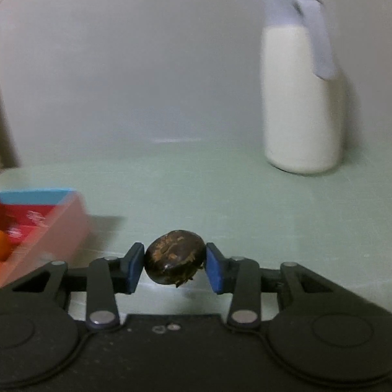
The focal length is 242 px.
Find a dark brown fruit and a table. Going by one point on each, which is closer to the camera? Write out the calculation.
Dark brown fruit: pixel (175, 256), depth ≈ 11.7 cm
Table: pixel (245, 204), depth ≈ 28.4 cm
Compare the depths: 11.7 < 28.4
Closer: dark brown fruit
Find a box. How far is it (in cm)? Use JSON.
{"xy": [57, 216], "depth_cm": 21.3}
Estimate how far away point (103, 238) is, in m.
0.264
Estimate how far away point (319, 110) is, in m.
0.263
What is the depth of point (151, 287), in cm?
19.4
